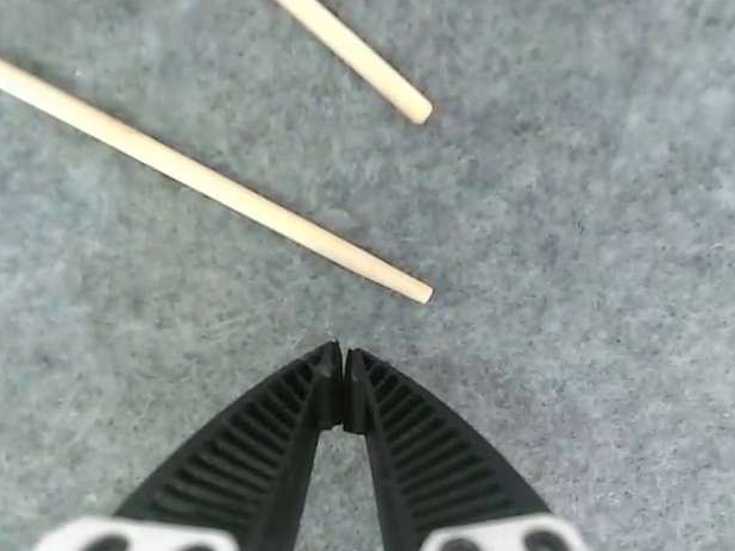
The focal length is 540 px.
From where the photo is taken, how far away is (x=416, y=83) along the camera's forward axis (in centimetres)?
12.7

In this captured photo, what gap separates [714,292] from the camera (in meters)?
0.146

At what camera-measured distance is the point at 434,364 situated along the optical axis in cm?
14.0

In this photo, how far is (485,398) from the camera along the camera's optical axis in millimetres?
143

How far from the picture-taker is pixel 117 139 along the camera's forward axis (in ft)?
0.389

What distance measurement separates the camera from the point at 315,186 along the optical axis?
0.128m

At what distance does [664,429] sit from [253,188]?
12.8 cm

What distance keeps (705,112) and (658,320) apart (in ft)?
0.179

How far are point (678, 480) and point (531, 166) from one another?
0.328 ft

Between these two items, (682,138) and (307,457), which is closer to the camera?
(307,457)

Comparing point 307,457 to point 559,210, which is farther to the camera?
point 559,210

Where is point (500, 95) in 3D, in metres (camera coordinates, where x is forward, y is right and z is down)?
(0.130, 0.032, -0.043)

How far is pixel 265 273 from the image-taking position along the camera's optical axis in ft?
0.427

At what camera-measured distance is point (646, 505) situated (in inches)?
6.07

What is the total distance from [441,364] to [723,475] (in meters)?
0.092

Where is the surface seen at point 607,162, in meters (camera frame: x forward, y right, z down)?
(0.136, 0.060, -0.028)

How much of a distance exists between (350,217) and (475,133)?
3.6cm

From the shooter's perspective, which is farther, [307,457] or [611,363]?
[611,363]

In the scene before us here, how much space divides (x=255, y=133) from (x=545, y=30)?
0.239ft

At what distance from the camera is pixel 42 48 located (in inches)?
4.58

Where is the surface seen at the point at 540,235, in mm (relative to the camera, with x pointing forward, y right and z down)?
(137, 44, -10)
